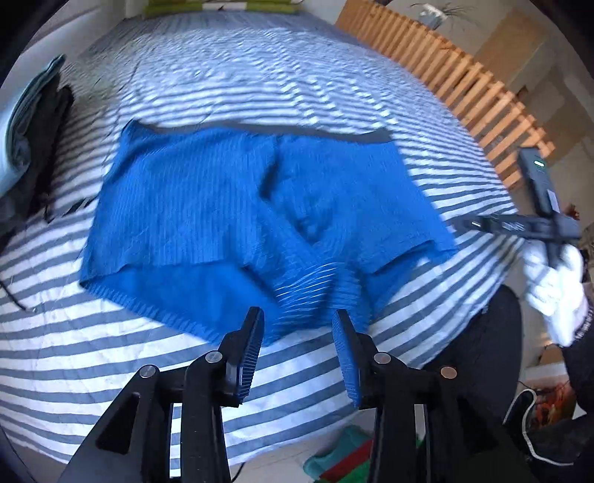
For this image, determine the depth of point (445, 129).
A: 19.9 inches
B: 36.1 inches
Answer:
A
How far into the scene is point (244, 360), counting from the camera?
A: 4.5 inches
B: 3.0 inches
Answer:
B
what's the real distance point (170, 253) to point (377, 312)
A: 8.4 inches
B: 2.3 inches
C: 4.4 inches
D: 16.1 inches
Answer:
A
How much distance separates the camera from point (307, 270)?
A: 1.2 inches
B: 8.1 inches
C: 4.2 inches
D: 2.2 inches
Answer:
B
